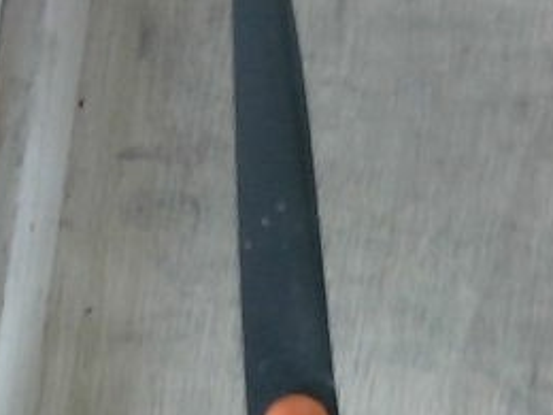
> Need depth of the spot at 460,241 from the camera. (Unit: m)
about 0.252 m
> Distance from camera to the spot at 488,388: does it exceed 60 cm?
no
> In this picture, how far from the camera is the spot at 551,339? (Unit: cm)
about 24.9 cm
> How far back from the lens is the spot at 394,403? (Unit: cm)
about 24.9 cm
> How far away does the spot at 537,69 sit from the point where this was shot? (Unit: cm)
about 25.5 cm
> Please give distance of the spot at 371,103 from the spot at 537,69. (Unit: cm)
about 4.2 cm
